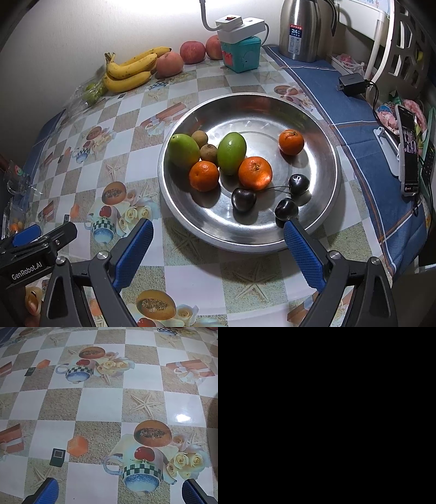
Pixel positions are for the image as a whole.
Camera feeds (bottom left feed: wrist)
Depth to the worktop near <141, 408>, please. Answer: The camera is 22.7 centimeters from the worktop near <141, 408>.
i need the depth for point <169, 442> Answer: Its depth is about 19.9 centimeters.
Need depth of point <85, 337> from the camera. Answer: 33.0 centimeters or so.
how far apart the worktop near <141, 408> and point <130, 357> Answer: I get 11.8 centimeters.
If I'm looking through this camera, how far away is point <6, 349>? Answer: Somewhere near 35.7 centimeters.
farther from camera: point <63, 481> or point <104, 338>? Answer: Point <104, 338> lies farther out.
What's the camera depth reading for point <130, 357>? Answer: The depth is 28.6 centimeters.
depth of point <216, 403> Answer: I'd estimate 22.5 centimeters.
